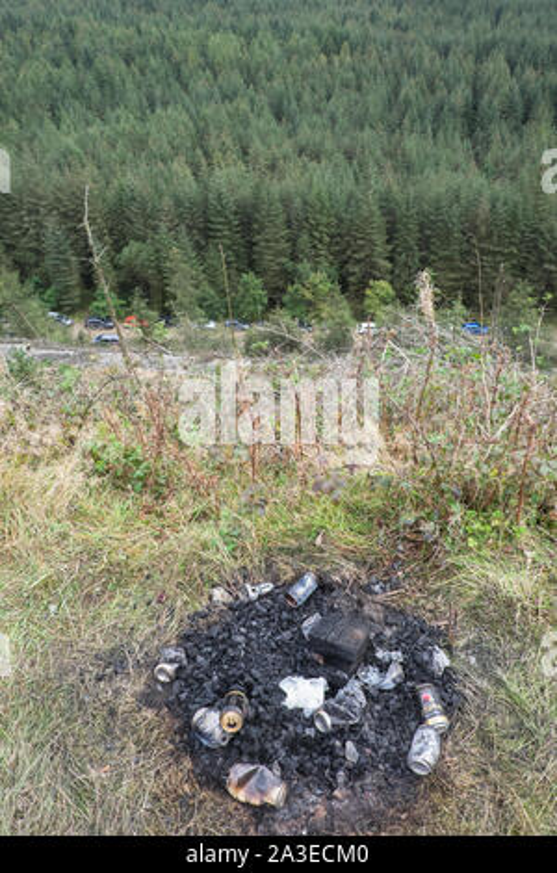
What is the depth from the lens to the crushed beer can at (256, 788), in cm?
159.3
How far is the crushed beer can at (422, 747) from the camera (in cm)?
166.1
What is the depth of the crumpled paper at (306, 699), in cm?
184.1
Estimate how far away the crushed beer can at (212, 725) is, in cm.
172.9
